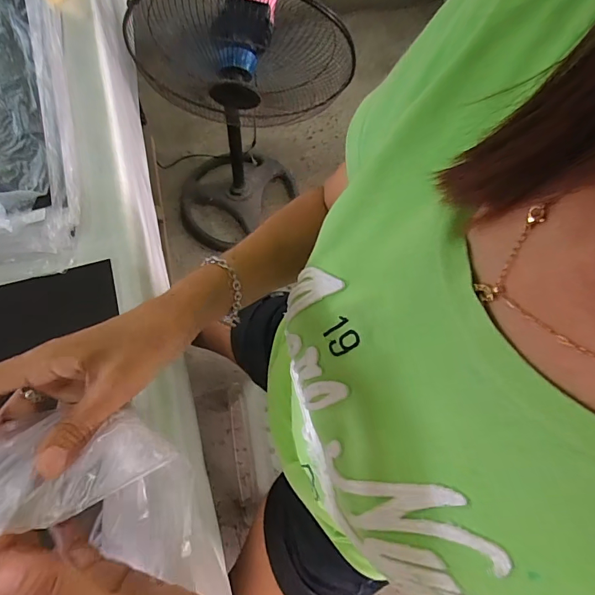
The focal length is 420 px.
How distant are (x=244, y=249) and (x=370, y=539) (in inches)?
8.53

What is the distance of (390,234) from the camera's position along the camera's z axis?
0.786ft

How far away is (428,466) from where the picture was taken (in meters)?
0.227

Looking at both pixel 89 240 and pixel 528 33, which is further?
pixel 89 240

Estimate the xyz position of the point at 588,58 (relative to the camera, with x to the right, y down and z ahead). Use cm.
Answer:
(10.3, -8.7, 16.5)

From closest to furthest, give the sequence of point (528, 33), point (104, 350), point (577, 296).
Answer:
point (577, 296) < point (528, 33) < point (104, 350)

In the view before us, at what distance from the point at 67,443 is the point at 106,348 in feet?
0.176

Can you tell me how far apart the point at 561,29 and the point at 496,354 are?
0.438ft

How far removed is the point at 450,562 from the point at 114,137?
1.746ft

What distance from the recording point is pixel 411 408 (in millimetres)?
233

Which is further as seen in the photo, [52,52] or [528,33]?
[52,52]

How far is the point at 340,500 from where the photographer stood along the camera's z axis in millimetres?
281

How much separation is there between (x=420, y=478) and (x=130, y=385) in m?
0.162

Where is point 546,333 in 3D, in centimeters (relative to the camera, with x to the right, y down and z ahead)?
(9.1, 1.3, 17.4)

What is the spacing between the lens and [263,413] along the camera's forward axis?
26.03 inches

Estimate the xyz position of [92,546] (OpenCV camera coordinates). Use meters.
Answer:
(-0.123, 0.148, 0.242)

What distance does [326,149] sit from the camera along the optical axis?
1.642 metres

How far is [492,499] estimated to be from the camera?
203 mm

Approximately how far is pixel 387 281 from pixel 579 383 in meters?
0.097

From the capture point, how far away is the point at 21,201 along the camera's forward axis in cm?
37.2

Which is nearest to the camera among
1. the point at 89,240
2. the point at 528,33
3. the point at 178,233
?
the point at 528,33

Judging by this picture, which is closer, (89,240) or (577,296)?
(577,296)

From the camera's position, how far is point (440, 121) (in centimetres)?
21.4
